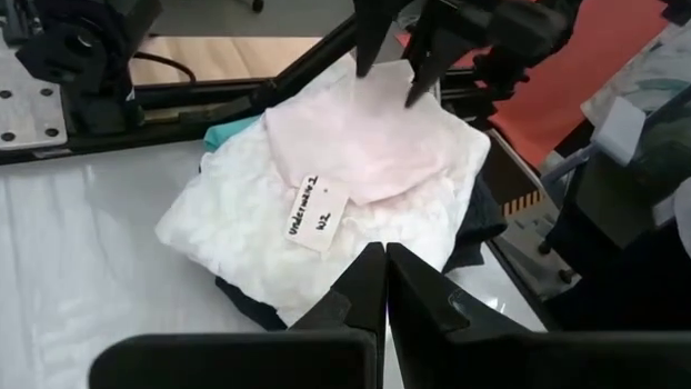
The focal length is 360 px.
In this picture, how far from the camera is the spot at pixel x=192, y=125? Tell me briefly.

I'd say 39.8 cm.

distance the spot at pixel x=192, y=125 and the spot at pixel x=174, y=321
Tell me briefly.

It comes to 21.2 cm.

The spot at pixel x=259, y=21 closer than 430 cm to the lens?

Yep.

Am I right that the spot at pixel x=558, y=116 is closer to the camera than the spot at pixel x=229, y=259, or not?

Nope.

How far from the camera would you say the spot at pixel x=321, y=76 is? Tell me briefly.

Somewhere near 32.1 cm.

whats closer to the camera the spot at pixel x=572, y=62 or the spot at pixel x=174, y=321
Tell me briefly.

the spot at pixel x=174, y=321

